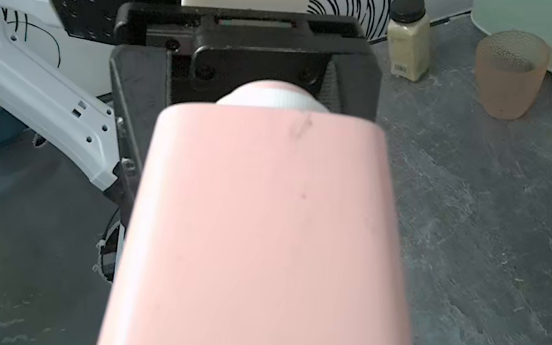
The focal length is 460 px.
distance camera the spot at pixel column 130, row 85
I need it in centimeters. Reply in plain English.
The spot at pixel column 130, row 85 sits 14.5 centimeters from the camera.
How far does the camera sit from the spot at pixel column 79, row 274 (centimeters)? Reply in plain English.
The spot at pixel column 79, row 274 sits 57.5 centimeters from the camera.
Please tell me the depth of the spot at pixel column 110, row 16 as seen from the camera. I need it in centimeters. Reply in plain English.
From where the picture was taken, the spot at pixel column 110, row 16 is about 25.0 centimeters away.
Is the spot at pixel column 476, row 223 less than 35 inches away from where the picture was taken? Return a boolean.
True
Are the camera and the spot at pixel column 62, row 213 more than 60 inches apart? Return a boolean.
False
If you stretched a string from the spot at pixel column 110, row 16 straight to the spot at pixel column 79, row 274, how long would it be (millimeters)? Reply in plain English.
The spot at pixel column 79, row 274 lies at a distance from the spot at pixel column 110, row 16 of about 410 millimeters.
